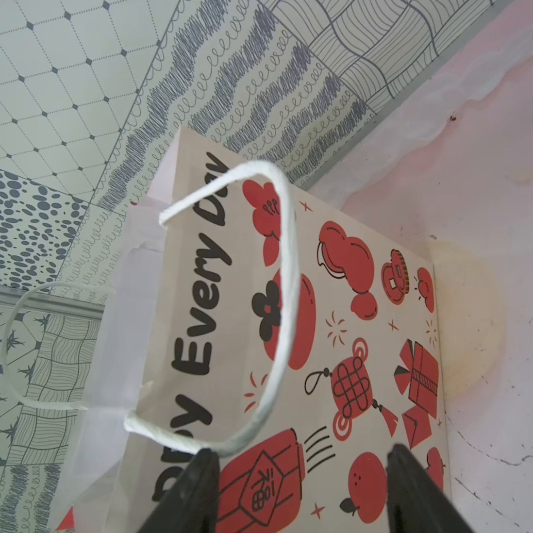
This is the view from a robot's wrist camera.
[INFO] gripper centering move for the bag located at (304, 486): right 0.002 metres and down 0.079 metres
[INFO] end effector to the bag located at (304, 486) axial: 0.044 metres
